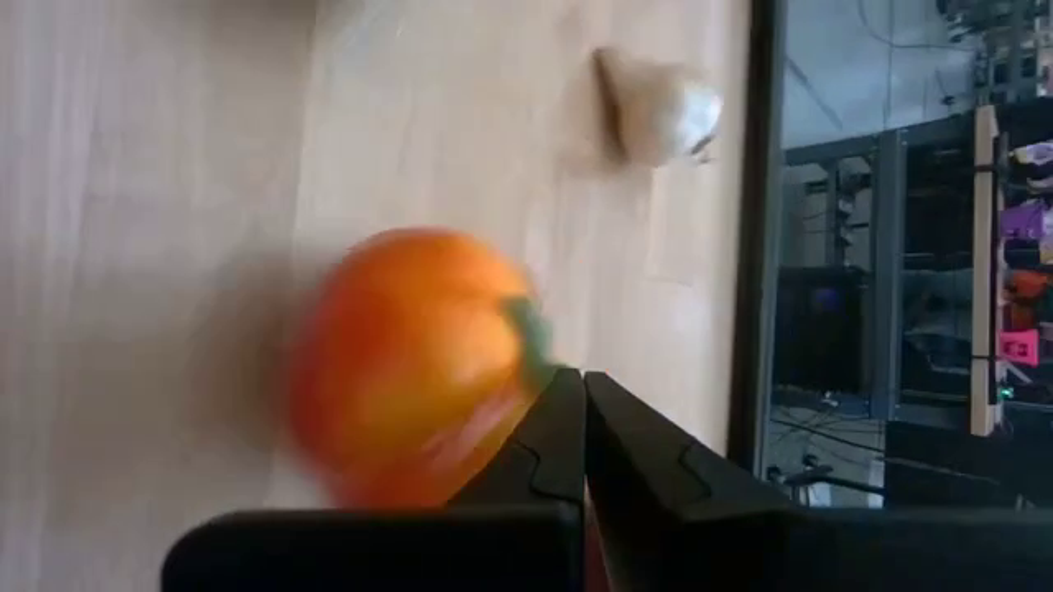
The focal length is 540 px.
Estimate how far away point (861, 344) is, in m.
2.065
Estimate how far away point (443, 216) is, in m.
0.193
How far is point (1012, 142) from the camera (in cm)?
233.9
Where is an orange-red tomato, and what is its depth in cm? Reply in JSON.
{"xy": [412, 395], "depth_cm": 10.7}
